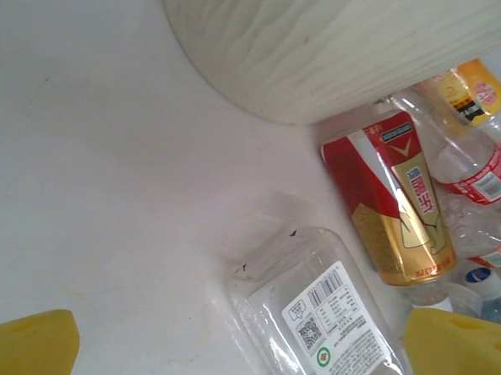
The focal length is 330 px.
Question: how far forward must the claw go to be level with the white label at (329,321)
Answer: 10.2 cm.

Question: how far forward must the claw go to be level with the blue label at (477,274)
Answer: 20.8 cm.

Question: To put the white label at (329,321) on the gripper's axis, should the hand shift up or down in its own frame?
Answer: Down.

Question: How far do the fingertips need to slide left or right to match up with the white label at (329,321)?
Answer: Right 6.3 cm.

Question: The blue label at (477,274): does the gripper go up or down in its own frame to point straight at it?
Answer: Down.

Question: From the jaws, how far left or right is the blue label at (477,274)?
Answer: Right 24.9 cm.

